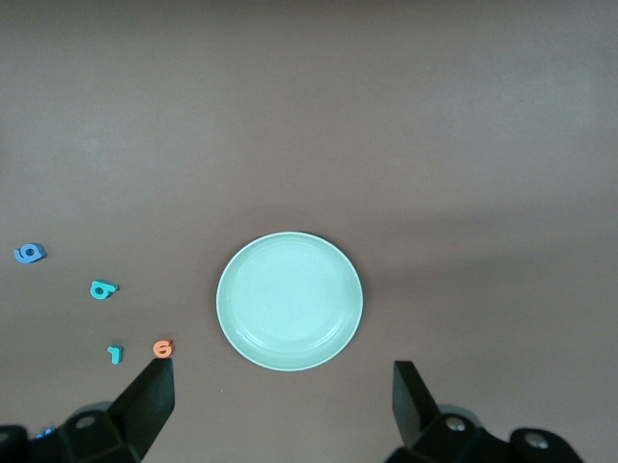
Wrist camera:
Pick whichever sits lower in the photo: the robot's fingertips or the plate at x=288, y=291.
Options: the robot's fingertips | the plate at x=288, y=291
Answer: the robot's fingertips
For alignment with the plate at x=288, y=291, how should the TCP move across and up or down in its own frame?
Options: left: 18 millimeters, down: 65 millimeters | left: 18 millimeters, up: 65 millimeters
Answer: left: 18 millimeters, down: 65 millimeters
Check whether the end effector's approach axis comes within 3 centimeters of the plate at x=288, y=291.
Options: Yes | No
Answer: No
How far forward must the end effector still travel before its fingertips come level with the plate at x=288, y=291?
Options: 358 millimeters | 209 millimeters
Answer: 358 millimeters
